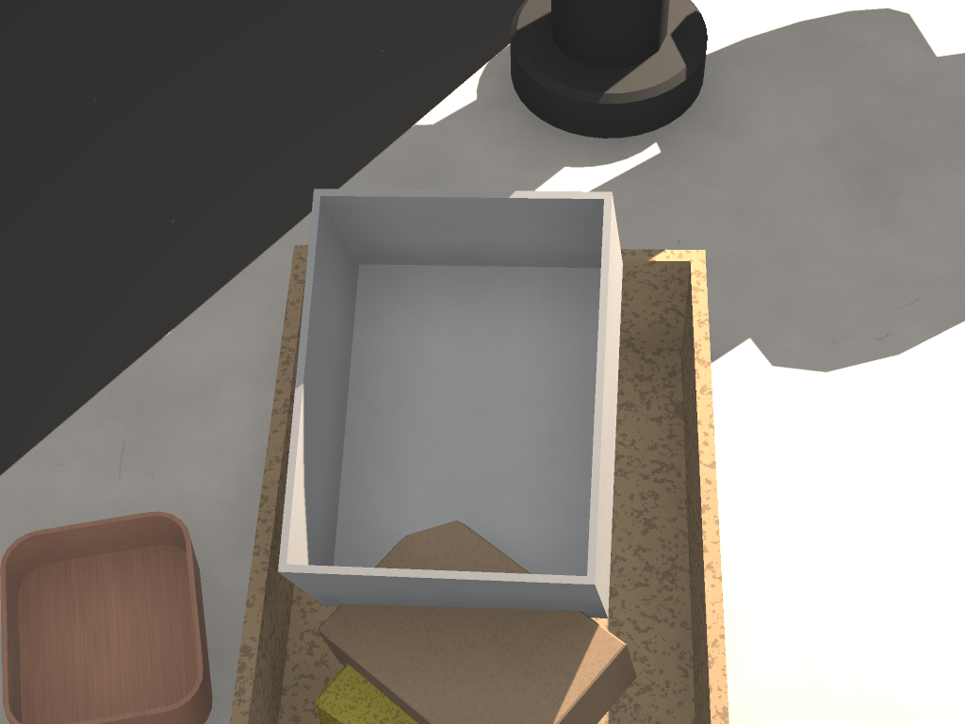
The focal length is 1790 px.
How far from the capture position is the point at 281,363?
2.722ft

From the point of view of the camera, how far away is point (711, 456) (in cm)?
79.2

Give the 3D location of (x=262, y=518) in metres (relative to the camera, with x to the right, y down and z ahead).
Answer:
(-0.096, 0.068, 0.778)

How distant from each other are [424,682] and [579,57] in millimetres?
405

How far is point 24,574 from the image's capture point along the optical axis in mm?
845

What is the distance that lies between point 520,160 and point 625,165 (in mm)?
59

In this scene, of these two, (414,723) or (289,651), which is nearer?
(414,723)

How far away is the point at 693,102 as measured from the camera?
1.027 m

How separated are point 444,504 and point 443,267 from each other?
0.111 m

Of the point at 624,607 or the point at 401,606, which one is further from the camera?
the point at 624,607

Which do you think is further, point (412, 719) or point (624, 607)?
point (624, 607)

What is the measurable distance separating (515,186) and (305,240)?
121 millimetres

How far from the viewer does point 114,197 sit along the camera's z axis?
7.222 ft

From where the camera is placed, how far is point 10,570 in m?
0.829

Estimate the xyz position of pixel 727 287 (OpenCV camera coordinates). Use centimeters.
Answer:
(13.0, -4.0, 94.9)

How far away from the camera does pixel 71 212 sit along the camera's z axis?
2.188 m

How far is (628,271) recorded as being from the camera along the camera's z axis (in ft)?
2.851
